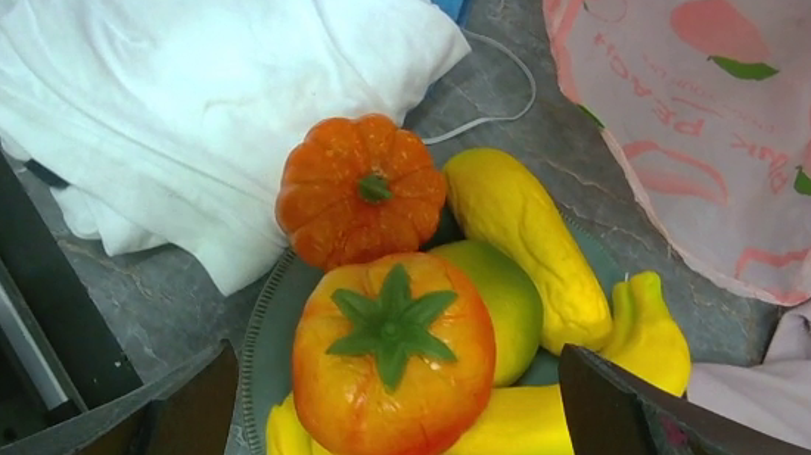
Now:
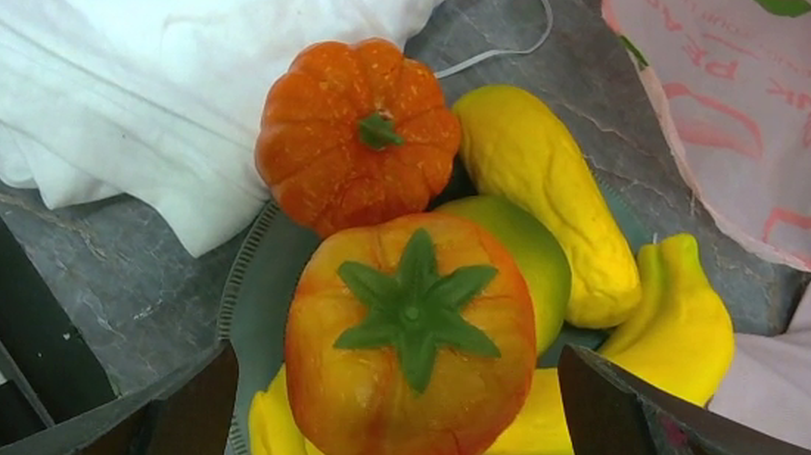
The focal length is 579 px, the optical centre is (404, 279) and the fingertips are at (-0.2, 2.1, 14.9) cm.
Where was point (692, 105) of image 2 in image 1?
[660, 159]
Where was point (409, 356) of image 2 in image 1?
[385, 361]
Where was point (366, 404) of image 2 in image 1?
[351, 399]
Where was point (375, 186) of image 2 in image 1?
[372, 233]
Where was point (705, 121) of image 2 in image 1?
[673, 172]
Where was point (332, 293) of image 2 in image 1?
[328, 314]
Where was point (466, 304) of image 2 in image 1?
[432, 321]
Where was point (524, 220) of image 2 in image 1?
[499, 260]
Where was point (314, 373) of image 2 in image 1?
[312, 376]
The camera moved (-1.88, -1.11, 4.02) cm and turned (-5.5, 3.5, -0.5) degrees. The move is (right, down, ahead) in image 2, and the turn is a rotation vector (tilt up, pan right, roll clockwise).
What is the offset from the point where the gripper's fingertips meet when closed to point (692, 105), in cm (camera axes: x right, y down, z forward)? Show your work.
Same point in image 1: (660, 159)
Lens distortion: small
With the camera's turn undone = (660, 159) rotated by (5.5, -3.5, 0.5) degrees = (626, 106)
Shift in x = 626 - 692 = -66 px
Pixels from centre = 626 - 404 = 222 px
Depth = (focal length · move right - pixels from centre · move ahead) / shift = (579 · (-1.88) - 222 · 4.02) / (-66) = (-1088.52 - 892.44) / (-66) = -1980.96 / (-66) = 30.0 cm
Right of the camera ≈ 15.1 cm
Down from the camera ≈ -9.2 cm
Offset = (right, down, depth) - fingertips = (15.1, -9.2, 30.0) - (-0.2, 2.1, 14.9) = (15.3, -11.3, 15.1) cm
Would closing now pinch that exact spot? no
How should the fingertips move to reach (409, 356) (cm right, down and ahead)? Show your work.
Same point in image 1: (385, 361)
Lens distortion: small
With the camera's turn undone = (385, 361) rotated by (5.5, -3.5, 0.5) degrees = (349, 305)
Shift in x = 349 - 409 = -60 px
Pixels from centre = 349 - 404 = -55 px
Depth = (focal length · move right - pixels from centre · move ahead) / shift = (579 · (-1.88) - (-55) · 4.02) / (-60) = (-1088.52 - (-221.1)) / (-60) = -867.42 / (-60) = 14.5 cm
Right of the camera = (x - centre x) · depth / focal length = (409 - 404) · 14.5 / 579 = 0.1 cm
Down from the camera = (y - centre y) · depth / focal length = (356 - 279) · 14.5 / 579 = 1.9 cm
Offset = (right, down, depth) - fingertips = (0.1, 1.9, 14.5) - (-0.2, 2.1, 14.9) = (0.3, -0.2, -0.4) cm
Would closing now pinch that exact spot? yes
